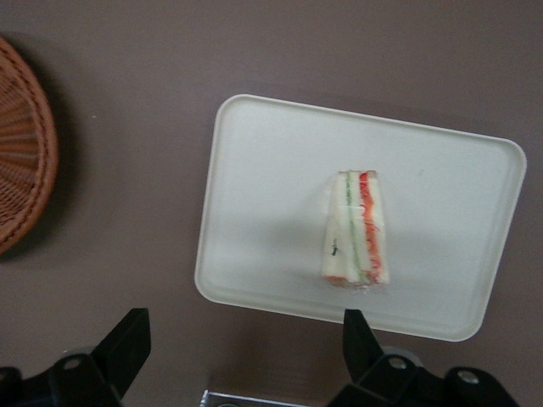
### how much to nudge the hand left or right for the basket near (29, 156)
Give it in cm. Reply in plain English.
Probably 29.1 centimeters left.

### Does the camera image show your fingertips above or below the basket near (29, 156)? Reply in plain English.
The fingertips appear below the basket near (29, 156) in the camera image.

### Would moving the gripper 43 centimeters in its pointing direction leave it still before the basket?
No

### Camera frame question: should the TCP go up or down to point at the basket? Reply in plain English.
Go up.

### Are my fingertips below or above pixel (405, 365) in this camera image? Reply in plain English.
In the camera image, the fingertips are above pixel (405, 365).

